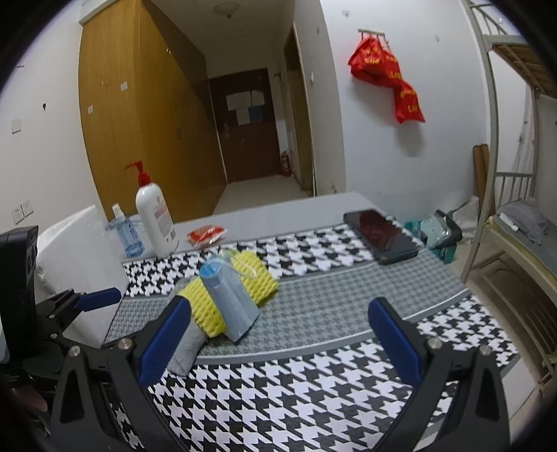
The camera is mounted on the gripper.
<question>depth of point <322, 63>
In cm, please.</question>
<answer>107.1 centimeters</answer>
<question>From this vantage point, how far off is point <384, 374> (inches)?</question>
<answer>5.9 inches</answer>
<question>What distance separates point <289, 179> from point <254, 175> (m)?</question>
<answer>0.750 meters</answer>
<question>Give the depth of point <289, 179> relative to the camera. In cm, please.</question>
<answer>345.9 centimeters</answer>
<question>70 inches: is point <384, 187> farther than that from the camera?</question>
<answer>No</answer>
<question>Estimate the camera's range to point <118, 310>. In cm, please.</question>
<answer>26.5 centimeters</answer>
